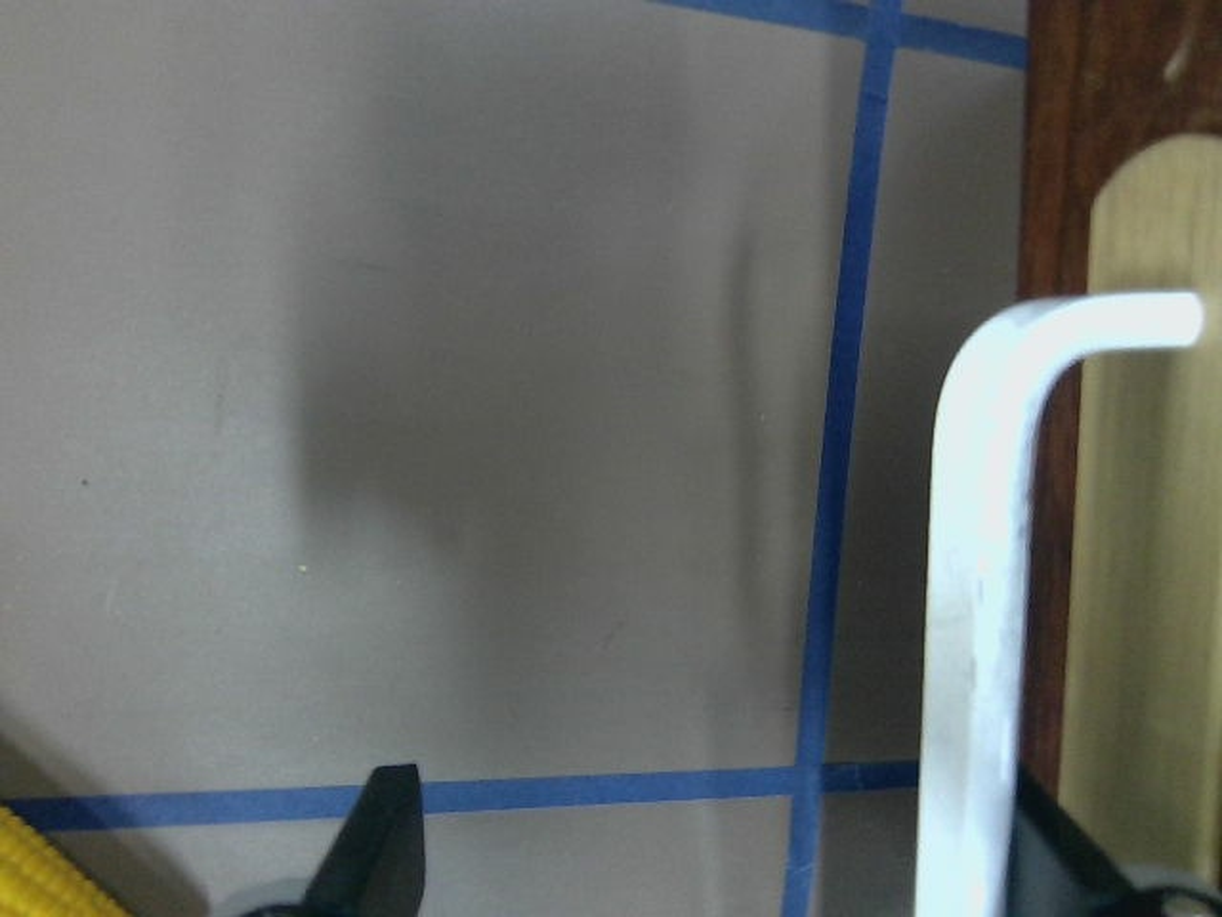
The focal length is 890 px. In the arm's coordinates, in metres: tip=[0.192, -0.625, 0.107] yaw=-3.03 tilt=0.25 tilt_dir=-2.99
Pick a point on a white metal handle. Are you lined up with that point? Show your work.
White metal handle: at (974, 574)
Where the gripper would land: (570, 617)
Offset right in the image ~ 0.034 m
Offset up in the image ~ 0.042 m
Image right, in the arm's axes = (cos(yaw), sin(yaw)) = (cos(-3.03), sin(-3.03)) = (-0.994, -0.111)
Image up, in the arm's axes = (-sin(yaw), cos(yaw)) = (0.111, -0.994)
Move = offset right * image right + offset up * image up = 0.034 * (-0.994, -0.111) + 0.042 * (0.111, -0.994) = (-0.029, -0.046) m
New position = tip + move = (0.192, -0.625) + (-0.029, -0.046) = (0.163, -0.671) m
Distance to move = sqrt((-0.029)**2 + (-0.046)**2) = 0.054 m
Lined up (within 0.02 m)? 0.054 >= 0.02, so no
